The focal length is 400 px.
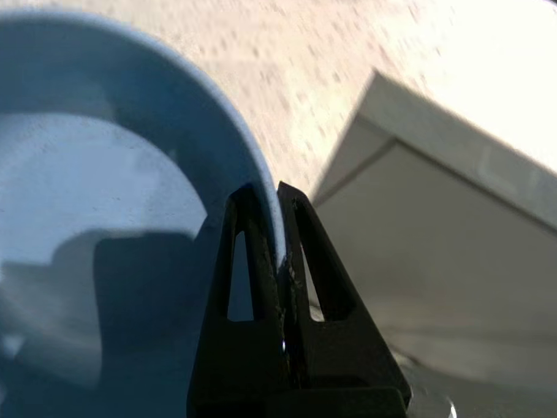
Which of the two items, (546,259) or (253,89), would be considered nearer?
(253,89)

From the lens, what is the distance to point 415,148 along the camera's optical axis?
0.245 meters

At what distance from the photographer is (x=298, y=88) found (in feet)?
0.671

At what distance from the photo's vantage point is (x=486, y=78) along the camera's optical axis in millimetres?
236

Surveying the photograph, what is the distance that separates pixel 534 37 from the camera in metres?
0.252

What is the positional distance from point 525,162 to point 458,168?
0.110 feet

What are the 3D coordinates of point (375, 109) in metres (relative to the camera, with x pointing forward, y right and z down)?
(0.232, 0.054, -0.057)

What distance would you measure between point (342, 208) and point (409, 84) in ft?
0.541

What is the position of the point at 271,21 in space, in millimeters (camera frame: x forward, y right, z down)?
(212, -4, -100)

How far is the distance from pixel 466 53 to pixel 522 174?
7.6 centimetres

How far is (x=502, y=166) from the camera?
237 mm

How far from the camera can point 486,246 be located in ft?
1.117

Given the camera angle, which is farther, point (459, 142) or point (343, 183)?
point (343, 183)

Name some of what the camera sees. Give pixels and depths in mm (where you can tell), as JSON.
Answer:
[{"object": "table", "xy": [337, 65], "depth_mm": 215}, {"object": "bowl", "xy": [30, 206]}]

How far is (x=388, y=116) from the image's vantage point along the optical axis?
9.22 inches

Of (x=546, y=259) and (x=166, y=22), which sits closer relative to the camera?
(x=166, y=22)

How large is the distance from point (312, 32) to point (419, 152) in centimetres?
9.5

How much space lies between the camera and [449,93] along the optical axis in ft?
0.745
